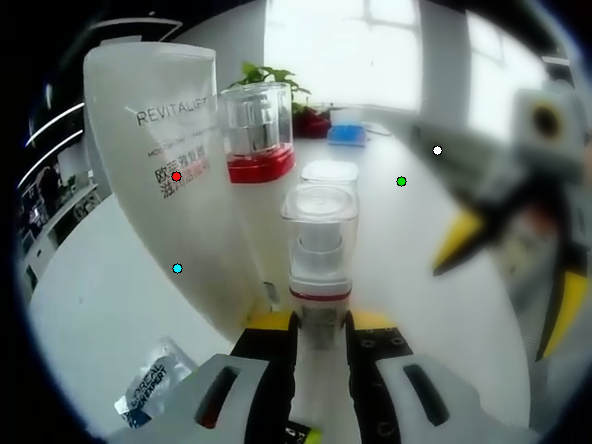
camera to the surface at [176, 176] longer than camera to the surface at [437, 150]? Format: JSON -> {"answer": false}
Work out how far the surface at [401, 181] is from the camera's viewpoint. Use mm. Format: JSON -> {"answer_mm": 385}
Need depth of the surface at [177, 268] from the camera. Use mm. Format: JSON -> {"answer_mm": 53}
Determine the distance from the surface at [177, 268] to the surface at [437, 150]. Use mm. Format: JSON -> {"answer_mm": 2272}
